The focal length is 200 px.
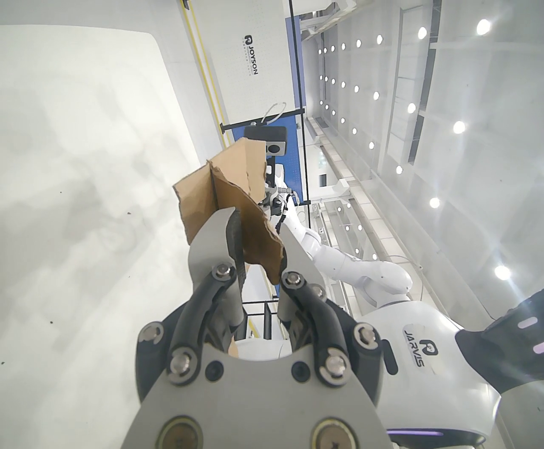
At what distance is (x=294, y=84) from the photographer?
2.566 m

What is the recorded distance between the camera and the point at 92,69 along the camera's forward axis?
0.921 ft

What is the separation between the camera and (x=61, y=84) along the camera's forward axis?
23.4 centimetres

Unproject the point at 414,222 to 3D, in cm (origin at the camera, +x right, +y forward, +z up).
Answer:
(365.9, 467.9, 12.9)

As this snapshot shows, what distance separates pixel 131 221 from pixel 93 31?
30.5 centimetres

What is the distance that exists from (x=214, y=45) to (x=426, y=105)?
13.773 feet

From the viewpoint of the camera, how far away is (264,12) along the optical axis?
2.070 m

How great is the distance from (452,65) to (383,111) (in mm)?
1852

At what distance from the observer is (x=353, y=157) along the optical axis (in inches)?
257.12

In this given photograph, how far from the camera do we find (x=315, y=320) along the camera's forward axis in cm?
7.1

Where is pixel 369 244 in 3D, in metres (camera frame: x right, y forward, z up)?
(3.167, 5.784, -0.479)

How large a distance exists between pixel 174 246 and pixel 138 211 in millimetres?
124

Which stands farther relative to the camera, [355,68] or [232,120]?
[355,68]

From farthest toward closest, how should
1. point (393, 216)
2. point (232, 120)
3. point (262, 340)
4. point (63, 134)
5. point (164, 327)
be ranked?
point (393, 216), point (232, 120), point (262, 340), point (63, 134), point (164, 327)

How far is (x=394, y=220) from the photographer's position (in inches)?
209.16

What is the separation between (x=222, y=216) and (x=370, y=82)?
6.986 metres

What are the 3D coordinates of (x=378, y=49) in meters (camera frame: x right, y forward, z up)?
(2.886, 4.616, 4.328)

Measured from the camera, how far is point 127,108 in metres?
0.355

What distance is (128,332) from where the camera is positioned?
1.008 feet

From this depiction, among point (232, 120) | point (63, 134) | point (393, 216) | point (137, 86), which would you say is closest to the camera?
point (63, 134)

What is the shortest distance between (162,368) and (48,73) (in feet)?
1.174

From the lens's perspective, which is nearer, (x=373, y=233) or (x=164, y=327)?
(x=164, y=327)

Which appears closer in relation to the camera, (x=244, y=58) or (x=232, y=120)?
(x=244, y=58)
